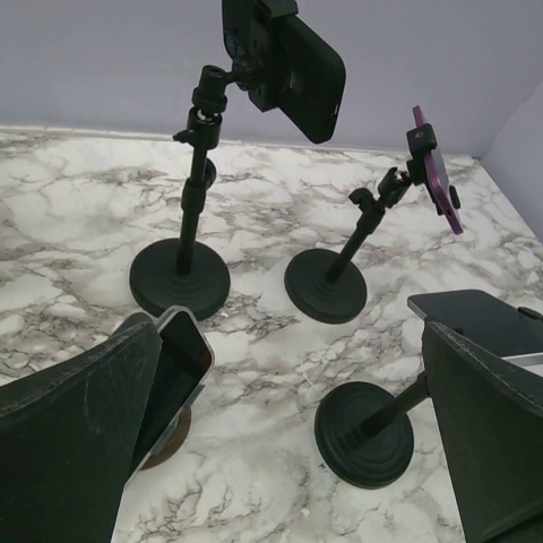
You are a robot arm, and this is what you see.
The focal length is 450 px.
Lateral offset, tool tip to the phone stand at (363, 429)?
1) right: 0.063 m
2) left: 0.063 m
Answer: 1
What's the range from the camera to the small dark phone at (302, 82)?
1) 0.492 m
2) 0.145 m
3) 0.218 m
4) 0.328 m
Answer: 4
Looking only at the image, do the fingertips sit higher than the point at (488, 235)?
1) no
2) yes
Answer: 1
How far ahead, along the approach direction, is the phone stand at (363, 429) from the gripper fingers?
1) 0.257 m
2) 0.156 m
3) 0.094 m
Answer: 3
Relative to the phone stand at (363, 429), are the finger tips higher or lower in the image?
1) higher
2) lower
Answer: 1
